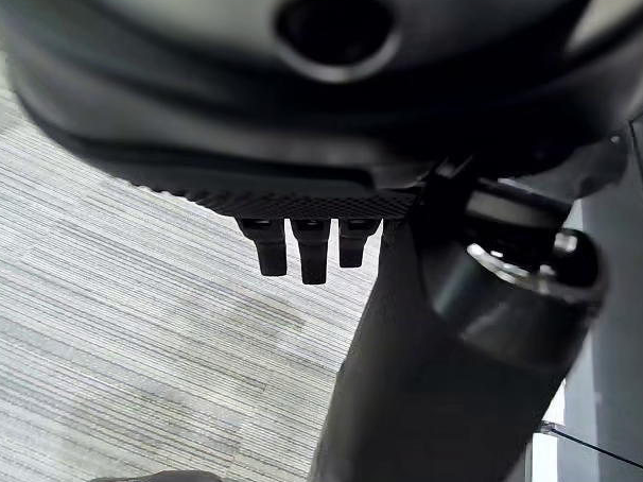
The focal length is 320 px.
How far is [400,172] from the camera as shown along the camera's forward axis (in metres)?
0.062

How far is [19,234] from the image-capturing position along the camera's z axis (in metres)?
0.577

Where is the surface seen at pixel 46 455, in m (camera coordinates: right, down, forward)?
(-0.393, 0.308, 0.469)

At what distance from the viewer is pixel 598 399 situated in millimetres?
514

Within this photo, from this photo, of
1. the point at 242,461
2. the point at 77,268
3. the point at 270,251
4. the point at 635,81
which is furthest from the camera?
the point at 77,268

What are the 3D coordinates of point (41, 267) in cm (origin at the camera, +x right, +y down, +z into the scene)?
(-46.4, 4.4, 56.5)

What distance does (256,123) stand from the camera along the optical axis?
2.17 inches

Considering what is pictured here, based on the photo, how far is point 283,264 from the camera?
0.189 metres

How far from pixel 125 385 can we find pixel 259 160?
60.3cm

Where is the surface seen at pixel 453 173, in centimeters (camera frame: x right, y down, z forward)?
(2.5, -1.3, 6.0)

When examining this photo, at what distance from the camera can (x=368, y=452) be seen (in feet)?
0.240

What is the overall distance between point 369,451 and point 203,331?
56.6 centimetres

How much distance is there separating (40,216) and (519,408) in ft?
2.480

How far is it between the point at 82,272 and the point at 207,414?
322 mm

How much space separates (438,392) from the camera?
6.1 centimetres

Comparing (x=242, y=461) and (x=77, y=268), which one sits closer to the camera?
(x=242, y=461)

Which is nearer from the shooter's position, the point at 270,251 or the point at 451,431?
the point at 451,431

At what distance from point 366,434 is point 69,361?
0.621 meters

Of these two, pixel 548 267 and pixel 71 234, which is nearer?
pixel 548 267

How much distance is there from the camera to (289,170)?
64 millimetres

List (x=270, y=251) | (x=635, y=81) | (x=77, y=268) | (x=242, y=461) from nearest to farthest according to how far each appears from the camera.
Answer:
1. (x=635, y=81)
2. (x=270, y=251)
3. (x=242, y=461)
4. (x=77, y=268)

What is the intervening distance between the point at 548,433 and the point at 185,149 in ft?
2.127

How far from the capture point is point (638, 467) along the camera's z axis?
0.480m
